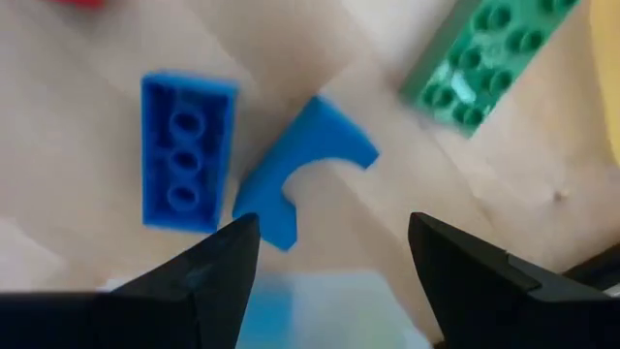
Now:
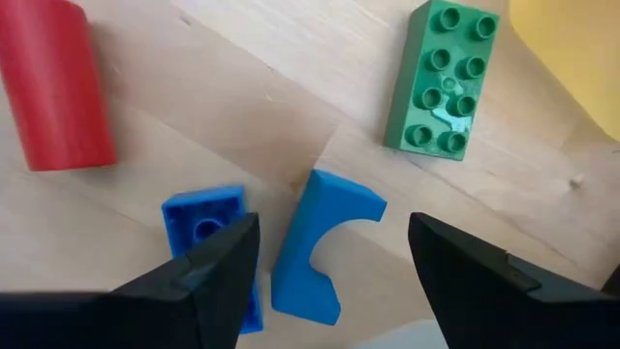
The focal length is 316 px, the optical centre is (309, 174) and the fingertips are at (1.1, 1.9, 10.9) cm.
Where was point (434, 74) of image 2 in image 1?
[483, 33]
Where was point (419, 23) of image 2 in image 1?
out of view
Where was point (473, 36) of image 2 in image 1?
[545, 2]
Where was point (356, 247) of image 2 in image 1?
[331, 186]
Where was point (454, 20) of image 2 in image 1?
out of view
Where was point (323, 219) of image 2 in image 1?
[308, 149]
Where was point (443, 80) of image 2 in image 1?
[489, 45]
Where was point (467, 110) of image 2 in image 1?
[499, 87]
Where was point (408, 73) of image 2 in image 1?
[457, 22]
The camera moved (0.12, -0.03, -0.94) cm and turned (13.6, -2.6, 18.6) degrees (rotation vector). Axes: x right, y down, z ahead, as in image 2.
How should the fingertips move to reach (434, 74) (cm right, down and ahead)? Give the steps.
Same point in image 1: (483, 33)
Lens distortion: small
Without the rotation = (483, 33) rotated by (-13.6, 2.6, -18.6) degrees = (446, 67)
Disparity in x = 446 - 434 = 12 px
Pixels from centre = 446 - 309 = 137 px
Depth = (focal length · move right - pixels from centre · move ahead) / disparity = (316 · 0.12 - 137 · (-0.94)) / 12 = (37.92 - (-128.78)) / 12 = 166.7 / 12 = 13.9 cm
Right of the camera = (x - centre x) · depth / focal length = (434 - 309) · 13.9 / 316 = 5.5 cm
Down from the camera = (y - centre y) · depth / focal length = (74 - 174) · 13.9 / 316 = -4.4 cm
Offset = (right, down, depth) - fingertips = (5.5, -4.4, 13.9) - (1.1, 1.9, 10.9) = (4.4, -6.3, 3.0) cm
Between the fingers? no
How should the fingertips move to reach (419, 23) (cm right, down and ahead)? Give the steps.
Same point in image 1: out of view, so can't triangulate
Depth by eye ≈ 13.6 cm
Right of the camera = (x - centre x) · depth / focal length = (419 - 309) · 13.6 / 316 = 4.7 cm
Down from the camera = (y - centre y) · depth / focal length = (23 - 174) · 13.6 / 316 = -6.5 cm
Offset = (right, down, depth) - fingertips = (4.7, -6.5, 13.6) - (1.1, 1.9, 10.9) = (3.6, -8.4, 2.7) cm
Between the fingers? no
